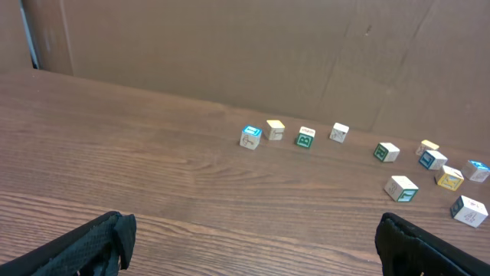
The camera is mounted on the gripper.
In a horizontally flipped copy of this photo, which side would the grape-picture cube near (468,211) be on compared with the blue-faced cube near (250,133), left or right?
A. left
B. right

A.

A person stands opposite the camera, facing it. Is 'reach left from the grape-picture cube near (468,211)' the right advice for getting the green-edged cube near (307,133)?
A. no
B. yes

A.

